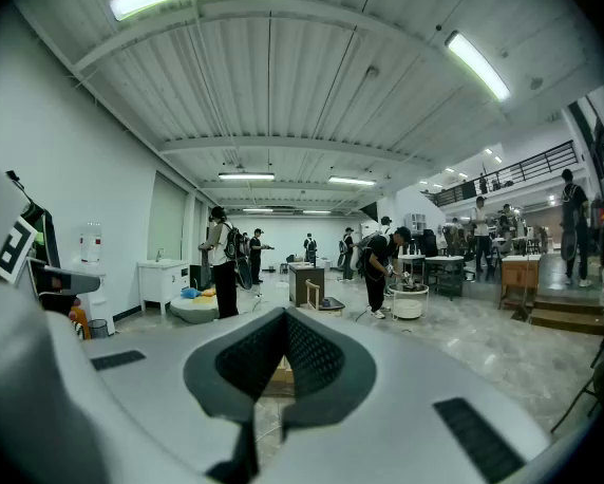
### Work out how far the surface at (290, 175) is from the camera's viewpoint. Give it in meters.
It's about 3.79 metres away.

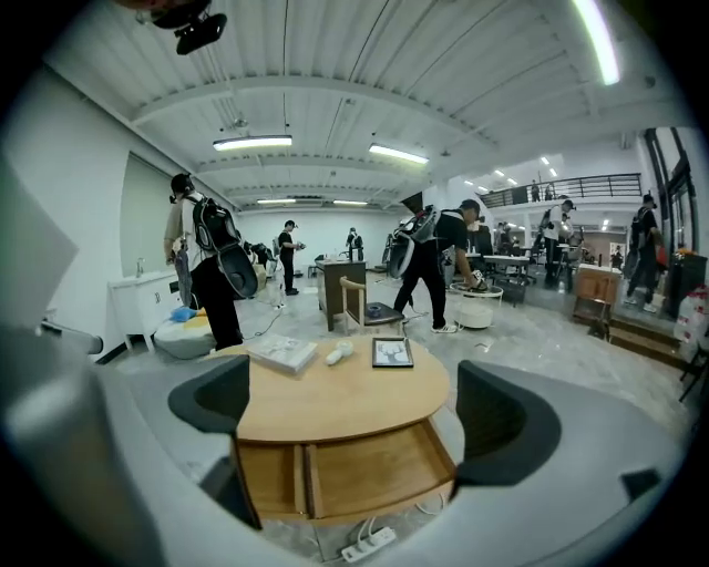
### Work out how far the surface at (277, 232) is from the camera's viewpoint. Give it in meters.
It's about 4.98 metres away.

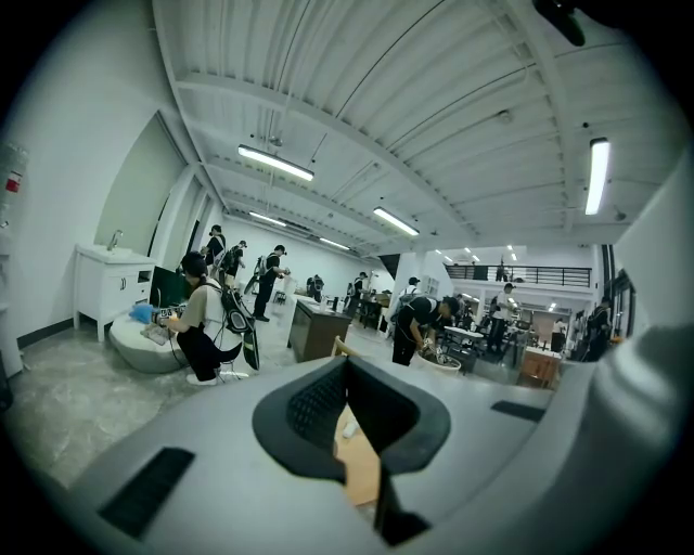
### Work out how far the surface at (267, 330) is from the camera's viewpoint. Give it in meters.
It's about 2.67 metres away.

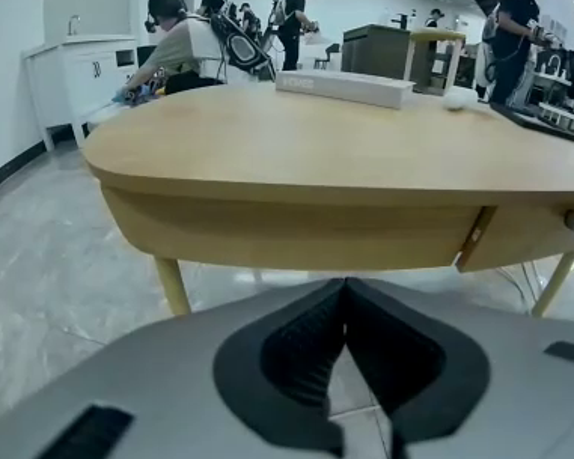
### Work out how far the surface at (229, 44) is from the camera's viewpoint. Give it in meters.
It's about 0.98 metres away.

